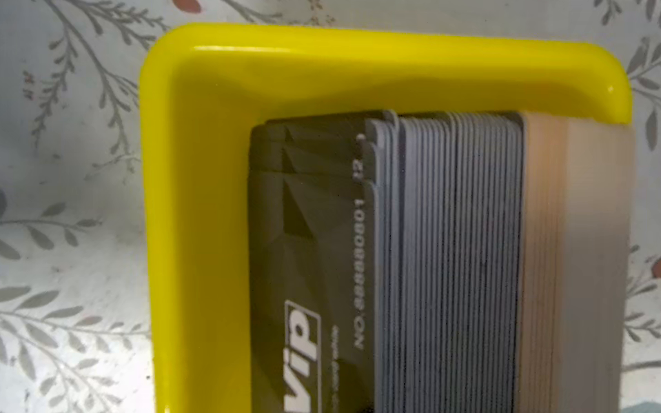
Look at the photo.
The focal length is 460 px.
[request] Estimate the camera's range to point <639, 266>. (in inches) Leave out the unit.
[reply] 5.0
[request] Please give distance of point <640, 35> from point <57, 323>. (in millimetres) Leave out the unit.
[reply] 178
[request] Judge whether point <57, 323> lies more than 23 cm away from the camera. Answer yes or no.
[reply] No.
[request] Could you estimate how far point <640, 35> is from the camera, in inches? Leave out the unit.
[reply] 4.7
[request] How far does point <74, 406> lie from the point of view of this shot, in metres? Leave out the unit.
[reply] 0.146
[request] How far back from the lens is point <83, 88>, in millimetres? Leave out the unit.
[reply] 136
